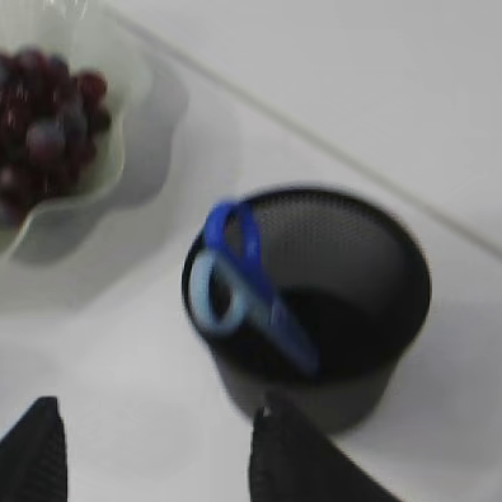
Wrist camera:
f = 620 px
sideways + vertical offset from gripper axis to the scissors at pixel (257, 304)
Right: 4.3 cm, then down: 3.7 cm
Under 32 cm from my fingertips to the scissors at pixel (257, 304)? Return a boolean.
True
